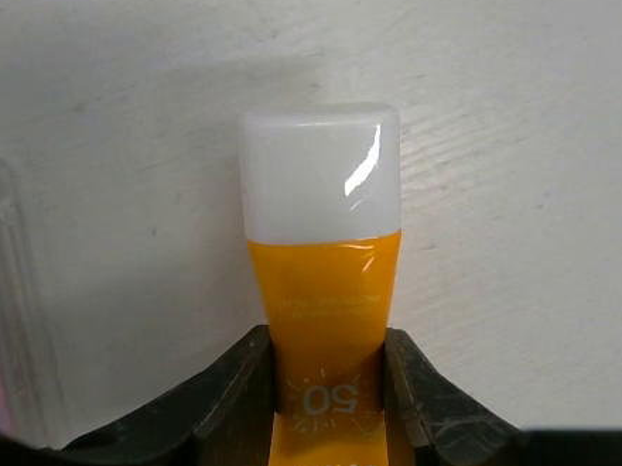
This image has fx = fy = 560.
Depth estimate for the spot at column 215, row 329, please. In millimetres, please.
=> Maybe 164 millimetres.
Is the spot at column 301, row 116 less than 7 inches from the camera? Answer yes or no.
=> yes
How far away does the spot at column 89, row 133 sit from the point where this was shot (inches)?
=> Depth: 5.5 inches.
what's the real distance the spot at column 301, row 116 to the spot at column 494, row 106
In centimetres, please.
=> It comes to 7.3 centimetres.
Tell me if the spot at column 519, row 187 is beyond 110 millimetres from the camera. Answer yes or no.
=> yes
